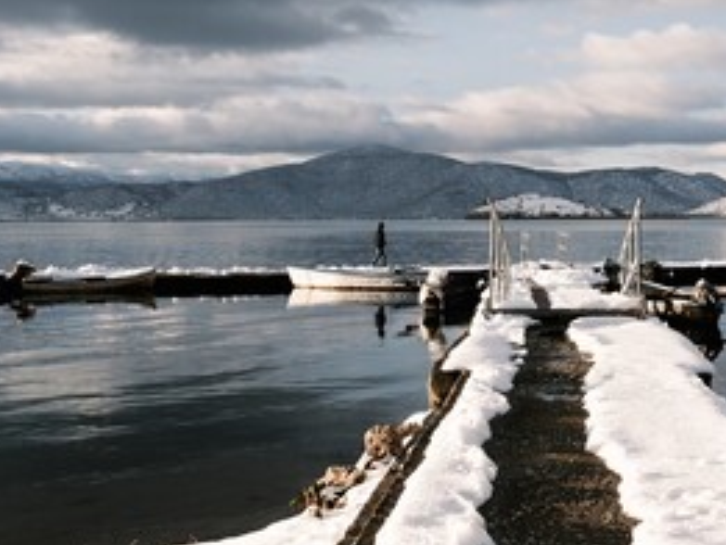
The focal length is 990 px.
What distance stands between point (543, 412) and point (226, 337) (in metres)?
26.3

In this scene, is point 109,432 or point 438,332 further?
point 438,332

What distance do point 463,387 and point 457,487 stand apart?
476 centimetres

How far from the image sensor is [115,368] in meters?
30.3

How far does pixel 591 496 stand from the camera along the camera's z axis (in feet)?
25.7

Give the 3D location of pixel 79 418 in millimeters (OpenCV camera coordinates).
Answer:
(-5956, 3121, 23184)

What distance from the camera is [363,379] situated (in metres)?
27.0

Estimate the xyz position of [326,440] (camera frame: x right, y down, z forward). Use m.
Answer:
(-0.62, 3.25, 19.89)

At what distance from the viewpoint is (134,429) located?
2157 cm

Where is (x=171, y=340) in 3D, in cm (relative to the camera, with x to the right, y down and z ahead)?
(-638, 231, 3614)

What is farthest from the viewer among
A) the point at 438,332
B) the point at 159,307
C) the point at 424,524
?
the point at 159,307

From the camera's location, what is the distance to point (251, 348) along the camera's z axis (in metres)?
33.5

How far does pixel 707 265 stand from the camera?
54.5 m

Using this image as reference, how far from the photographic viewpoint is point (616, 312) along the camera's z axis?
21.4 m

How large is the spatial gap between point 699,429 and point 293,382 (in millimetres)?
17848

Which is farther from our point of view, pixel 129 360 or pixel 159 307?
pixel 159 307

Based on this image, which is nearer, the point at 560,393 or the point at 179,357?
the point at 560,393

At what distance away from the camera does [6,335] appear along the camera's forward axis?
39233mm

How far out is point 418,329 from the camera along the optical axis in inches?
1465

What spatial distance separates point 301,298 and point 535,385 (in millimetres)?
37892

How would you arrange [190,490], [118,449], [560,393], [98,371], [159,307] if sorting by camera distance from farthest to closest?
1. [159,307]
2. [98,371]
3. [118,449]
4. [190,490]
5. [560,393]

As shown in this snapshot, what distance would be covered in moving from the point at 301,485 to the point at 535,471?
8.45 m

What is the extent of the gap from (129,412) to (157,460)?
499 cm
